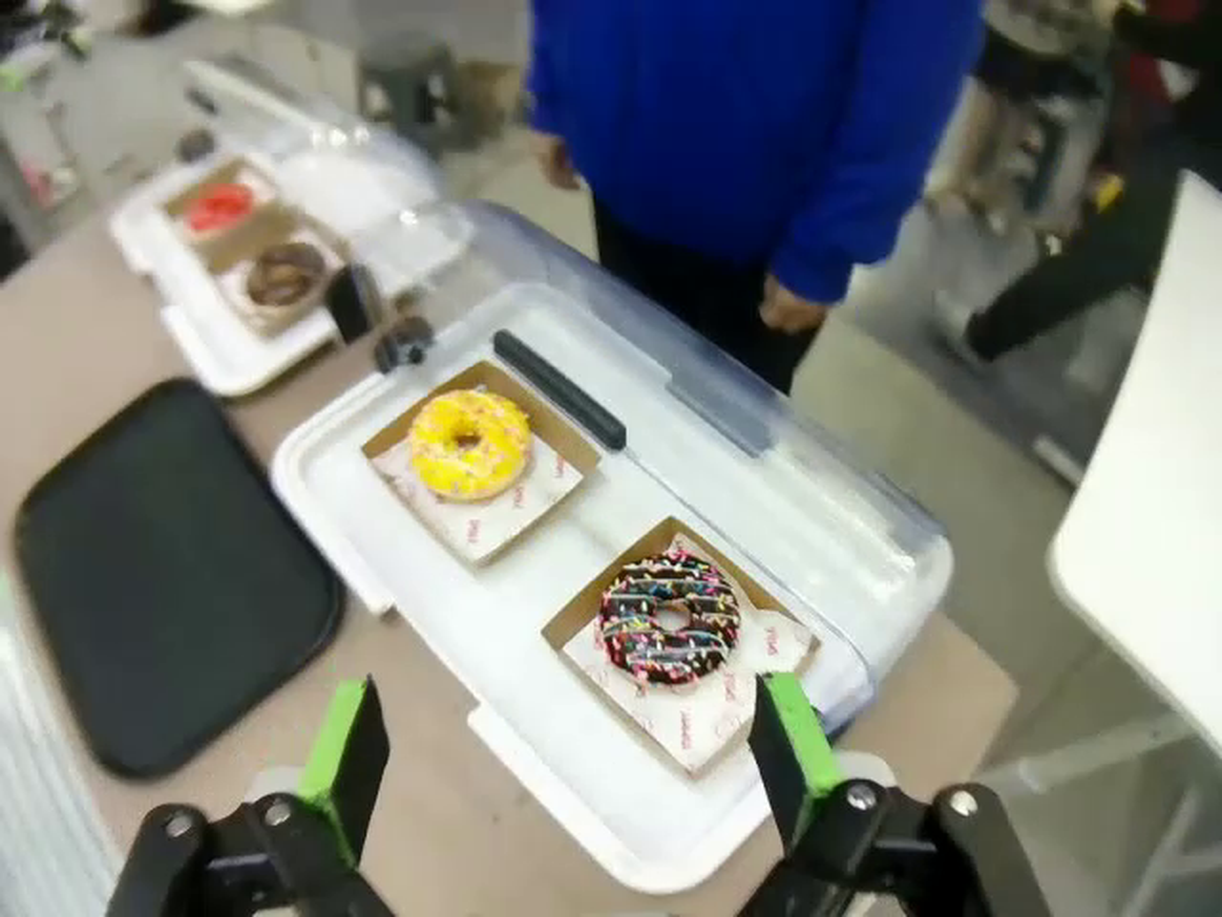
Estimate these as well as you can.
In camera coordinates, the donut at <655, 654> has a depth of 42.9 centimeters.
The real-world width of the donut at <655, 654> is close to 9.0 centimeters.
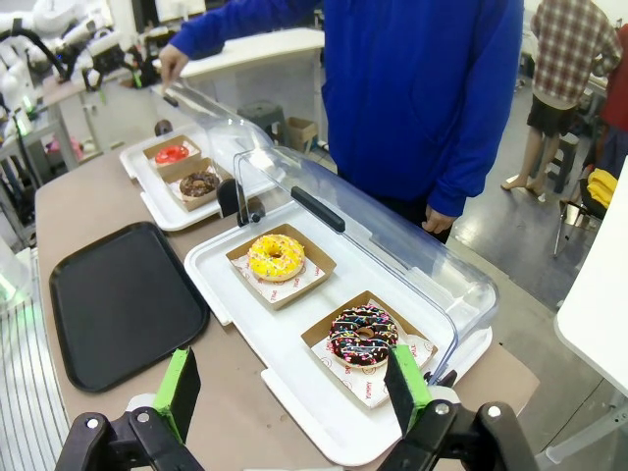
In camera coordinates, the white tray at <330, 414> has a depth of 41.7 centimeters.
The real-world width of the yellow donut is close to 9.2 centimeters.
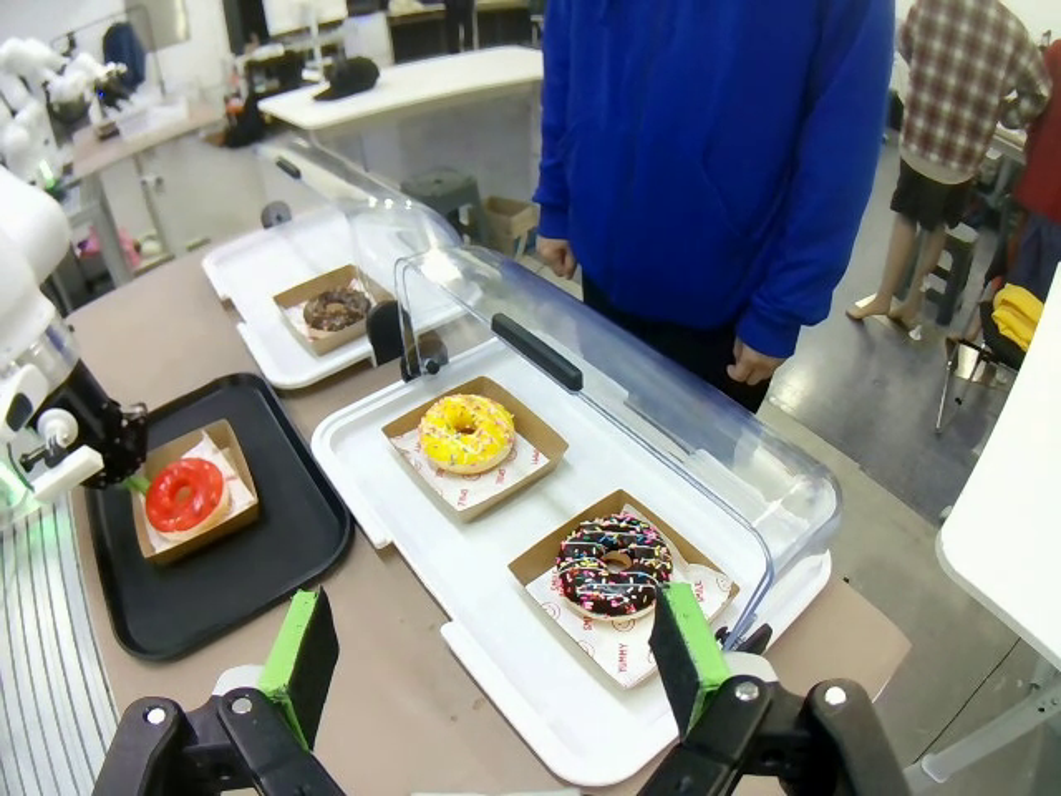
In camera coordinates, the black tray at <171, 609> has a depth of 46.8 centimeters.
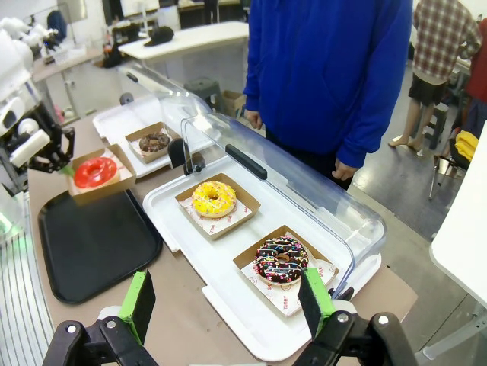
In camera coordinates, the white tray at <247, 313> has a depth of 42.9 centimeters.
